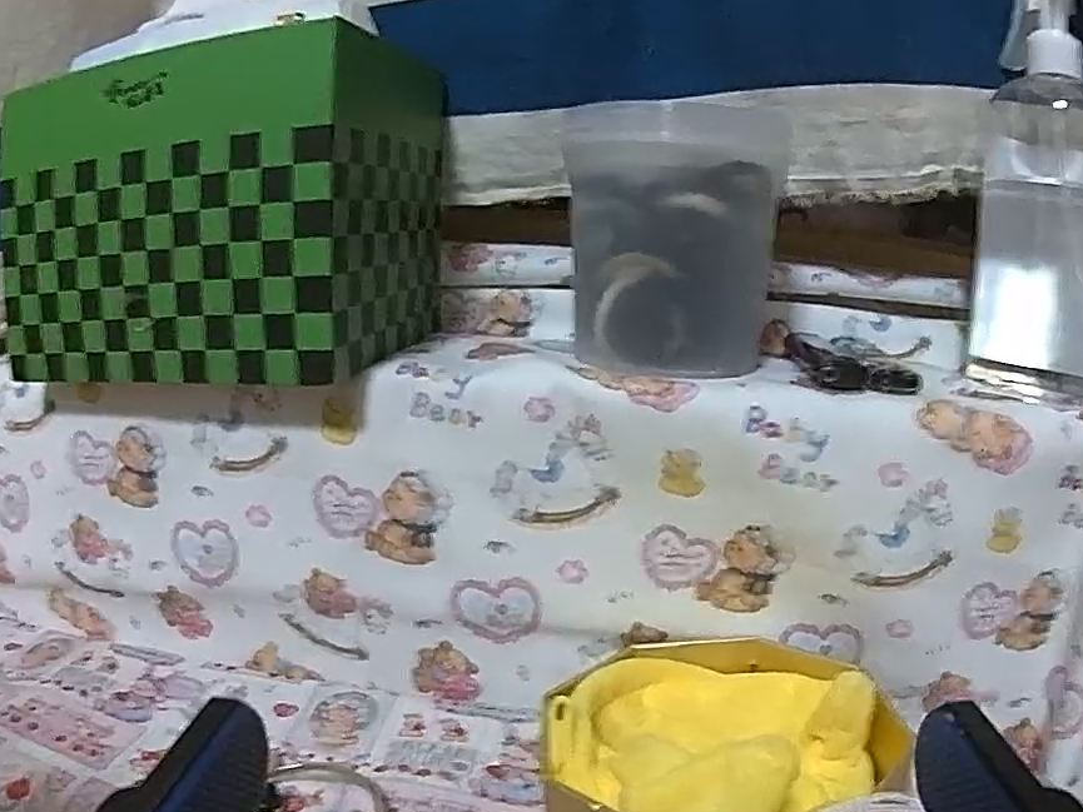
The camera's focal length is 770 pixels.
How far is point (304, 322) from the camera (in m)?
0.25
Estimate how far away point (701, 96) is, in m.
0.33
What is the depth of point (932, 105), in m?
0.29
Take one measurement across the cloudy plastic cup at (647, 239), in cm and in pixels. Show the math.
True span ≈ 8.0 cm
Edge pixels: (571, 239), (774, 239)
Span in the image = 774 - 571 = 203 px
